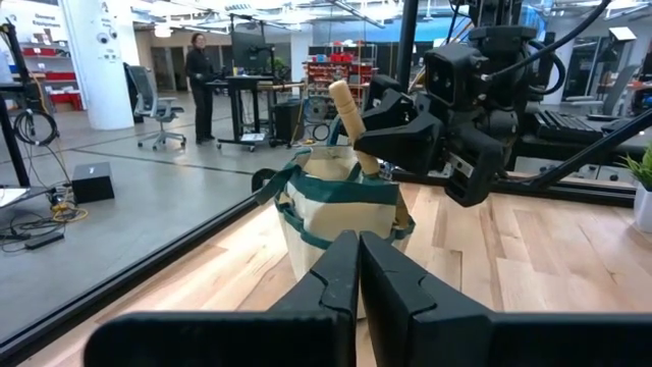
How much farther from the viewer is the spot at pixel 13,244 than the spot at pixel 465,162 in millimeters?

1725 mm

Using depth, how far is the spot at pixel 465,162 from the spot at pixel 385,224 in millimeters?

89 mm

Which one is closer to the lens, the spot at pixel 336,261 or the spot at pixel 385,224, in this image?

the spot at pixel 336,261

Range to the spot at pixel 394,328 in millimeters?

69 mm

Next, the distance between the spot at pixel 13,244 and the spot at pixel 394,328. In millimeters, please.

2778 mm

